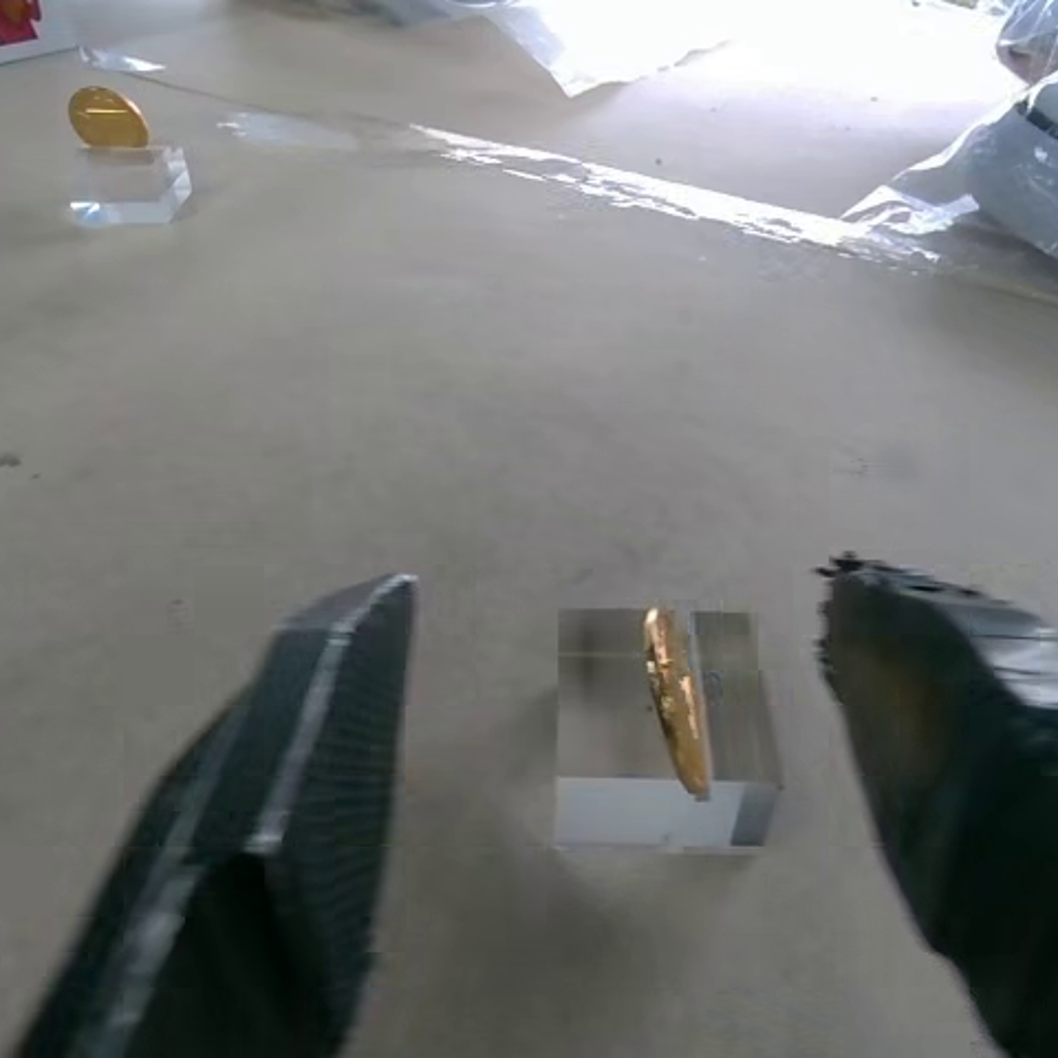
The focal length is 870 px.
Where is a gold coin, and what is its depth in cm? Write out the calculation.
Location: (102, 115)
Edges: (69, 116), (142, 116)
Span in the image = 142 − 69 = 73 px
Real span ≈ 2.3 cm
Depth = focal length × real span ÷ span in the image = 870 × 2.3 ÷ 73 = 27.4 cm
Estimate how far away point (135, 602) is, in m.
0.15
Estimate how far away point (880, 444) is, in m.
0.20
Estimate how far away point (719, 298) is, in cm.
24.4
